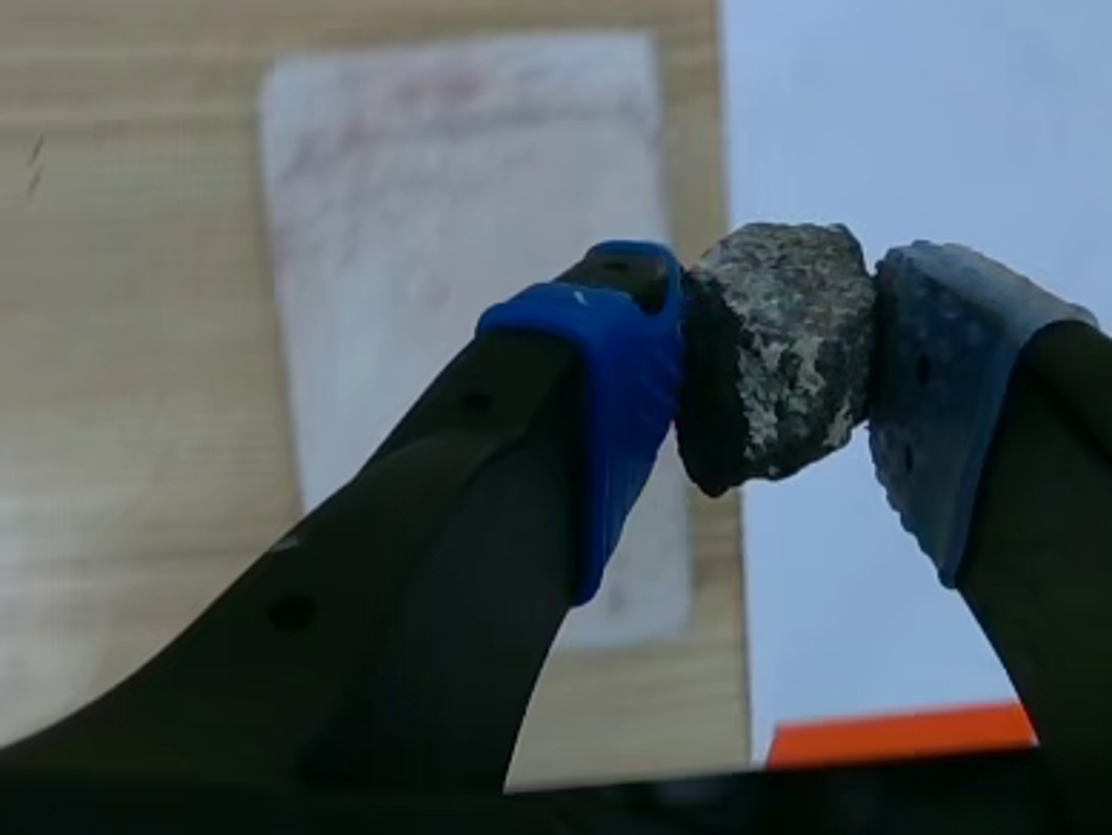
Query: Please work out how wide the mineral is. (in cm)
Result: About 2.3 centimeters.
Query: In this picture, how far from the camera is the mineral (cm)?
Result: About 13.3 centimeters.
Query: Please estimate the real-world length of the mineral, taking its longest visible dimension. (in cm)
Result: About 3.3 centimeters.
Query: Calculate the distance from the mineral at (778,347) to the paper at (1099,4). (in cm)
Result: About 10.0 centimeters.
